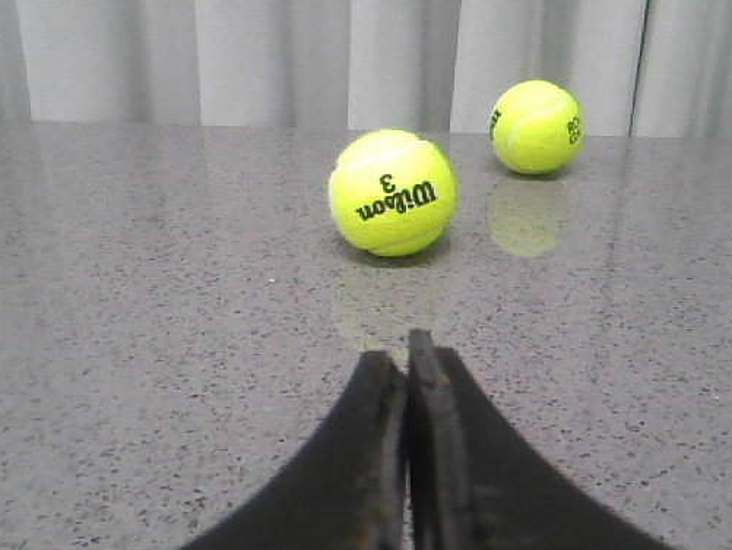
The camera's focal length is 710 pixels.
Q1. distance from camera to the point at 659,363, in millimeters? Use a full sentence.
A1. Seen from the camera, the point at 659,363 lies at a depth of 301 millimeters.

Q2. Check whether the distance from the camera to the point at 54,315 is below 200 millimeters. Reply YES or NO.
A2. NO.

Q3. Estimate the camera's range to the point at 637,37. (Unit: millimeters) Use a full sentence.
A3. The camera sees the point at 637,37 at a depth of 610 millimeters.

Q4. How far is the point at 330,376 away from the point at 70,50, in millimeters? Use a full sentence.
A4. The point at 70,50 lies at a distance from the point at 330,376 of about 511 millimeters.

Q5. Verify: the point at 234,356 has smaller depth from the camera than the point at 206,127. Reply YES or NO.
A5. YES.

